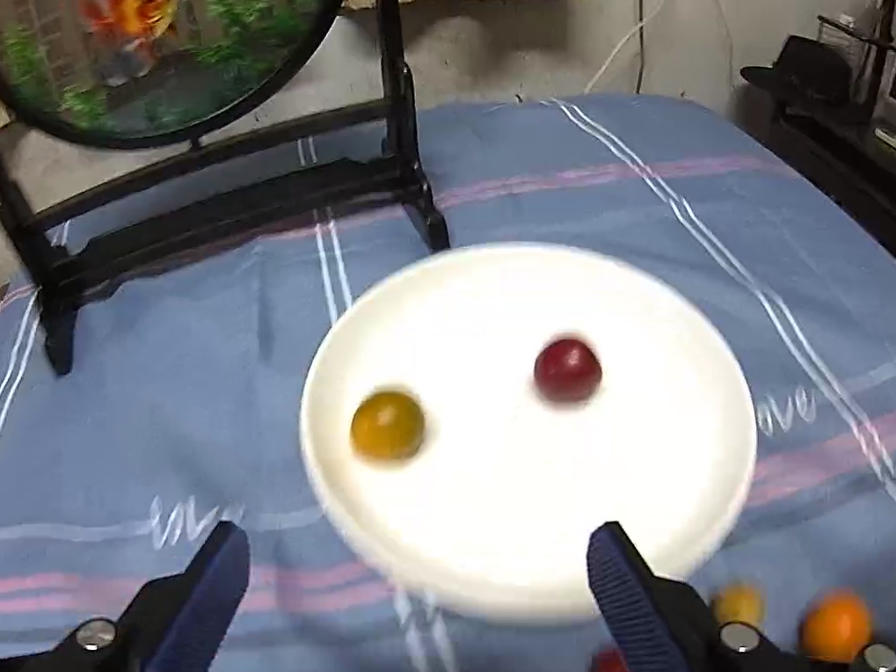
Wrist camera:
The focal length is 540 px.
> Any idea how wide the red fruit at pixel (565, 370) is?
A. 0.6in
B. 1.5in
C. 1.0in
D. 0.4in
B
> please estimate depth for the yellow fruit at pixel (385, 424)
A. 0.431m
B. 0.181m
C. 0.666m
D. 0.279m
D
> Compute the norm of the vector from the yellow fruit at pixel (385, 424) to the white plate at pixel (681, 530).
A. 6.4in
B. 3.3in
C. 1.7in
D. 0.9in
A
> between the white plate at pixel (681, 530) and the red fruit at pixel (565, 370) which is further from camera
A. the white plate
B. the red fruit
B
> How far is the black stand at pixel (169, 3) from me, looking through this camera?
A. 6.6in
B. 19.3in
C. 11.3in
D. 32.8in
C
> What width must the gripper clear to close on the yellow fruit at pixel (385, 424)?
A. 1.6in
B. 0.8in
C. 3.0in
A
